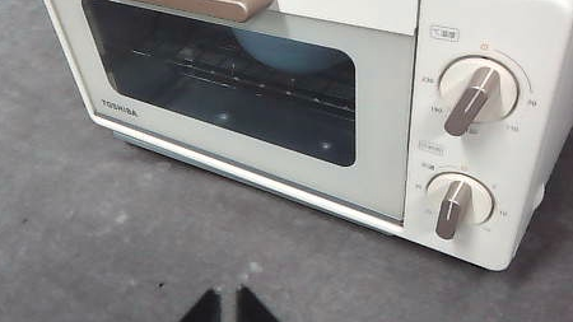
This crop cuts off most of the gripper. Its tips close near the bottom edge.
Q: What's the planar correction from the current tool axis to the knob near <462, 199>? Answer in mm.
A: 128 to the right, 56 down
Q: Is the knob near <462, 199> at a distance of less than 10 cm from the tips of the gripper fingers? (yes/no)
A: no
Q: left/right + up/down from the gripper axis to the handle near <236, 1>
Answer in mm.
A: 5 to the right, 45 up
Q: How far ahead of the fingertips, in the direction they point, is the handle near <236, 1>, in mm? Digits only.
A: 208
